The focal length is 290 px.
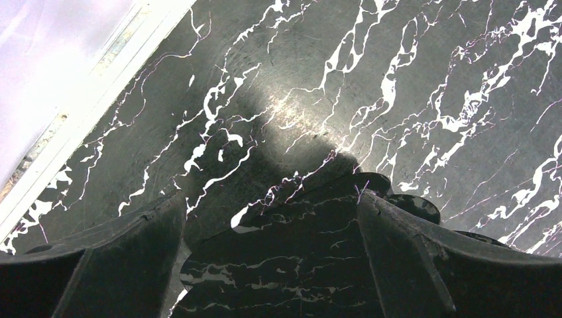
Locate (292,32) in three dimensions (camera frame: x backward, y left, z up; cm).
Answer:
(-24.4, -1.4, 11.1)

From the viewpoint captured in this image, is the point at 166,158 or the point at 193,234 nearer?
the point at 166,158

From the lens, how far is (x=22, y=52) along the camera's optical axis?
21.6cm

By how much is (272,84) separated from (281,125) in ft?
0.123

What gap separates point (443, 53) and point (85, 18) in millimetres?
310

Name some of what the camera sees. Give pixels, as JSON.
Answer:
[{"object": "black box", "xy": [285, 258]}]

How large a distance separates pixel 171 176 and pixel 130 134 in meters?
0.050

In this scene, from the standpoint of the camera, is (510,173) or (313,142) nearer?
(313,142)

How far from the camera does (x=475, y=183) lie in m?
0.314

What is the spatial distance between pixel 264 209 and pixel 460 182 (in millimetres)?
217

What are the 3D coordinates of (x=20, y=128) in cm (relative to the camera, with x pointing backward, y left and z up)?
(-23.1, 20.9, 2.7)

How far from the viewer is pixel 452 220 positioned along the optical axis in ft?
1.057

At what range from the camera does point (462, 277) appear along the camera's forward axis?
7.3cm

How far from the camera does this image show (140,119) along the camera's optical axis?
0.242 m

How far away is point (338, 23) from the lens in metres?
0.248

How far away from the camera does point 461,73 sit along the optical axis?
279 millimetres

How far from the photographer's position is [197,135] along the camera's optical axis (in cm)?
25.3

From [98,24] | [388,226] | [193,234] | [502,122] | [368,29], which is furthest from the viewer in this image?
[502,122]
